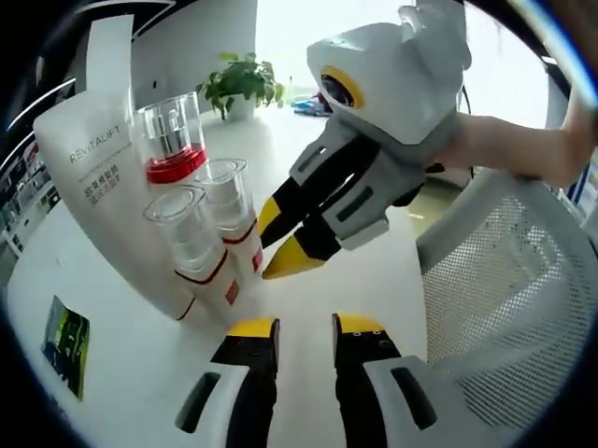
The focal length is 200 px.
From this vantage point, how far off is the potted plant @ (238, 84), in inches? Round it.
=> 25 inches.
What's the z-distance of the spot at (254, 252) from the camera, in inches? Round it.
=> 5 inches.
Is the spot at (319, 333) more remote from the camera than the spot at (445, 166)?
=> Yes.
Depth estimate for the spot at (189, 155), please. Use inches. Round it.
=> 4 inches.
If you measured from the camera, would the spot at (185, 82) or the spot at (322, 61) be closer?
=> The spot at (322, 61).
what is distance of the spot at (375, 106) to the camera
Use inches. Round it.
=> 3 inches.
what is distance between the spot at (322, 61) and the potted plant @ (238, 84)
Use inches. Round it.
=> 32 inches.
